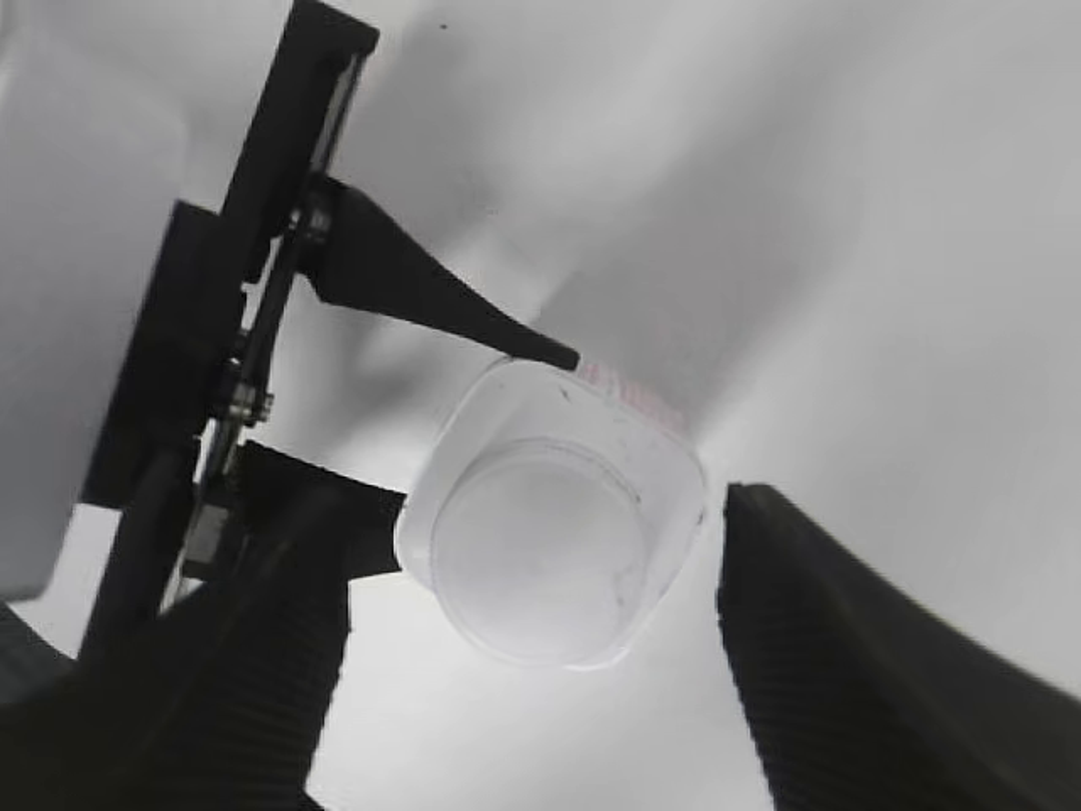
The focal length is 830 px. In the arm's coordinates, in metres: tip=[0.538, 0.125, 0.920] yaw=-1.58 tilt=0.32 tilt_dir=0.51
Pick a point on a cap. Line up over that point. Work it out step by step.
Cap: at (537, 548)
Where the gripper would land: (558, 495)
Error right in the image ~ -0.004 m
Error up in the image ~ -0.010 m
Image right, in the arm's axes = (cos(yaw), sin(yaw)) = (cos(-1.58), sin(-1.58)) = (-0.009, -1.000)
Image up, in the arm's axes = (-sin(yaw), cos(yaw)) = (1.000, -0.009)
Move = error right * image right + error up * image up = -0.004 * (-0.009, -1.000) + (-0.010) * (1.000, -0.009) = (-0.010, 0.004) m
Goal = tip + move = (0.538, 0.125) + (-0.010, 0.004) = (0.528, 0.129) m
Distance to move = sqrt((-0.010)**2 + 0.004**2) = 0.011 m
Lined up before moving (within 0.02 m)? 0.011 < 0.02, so yes
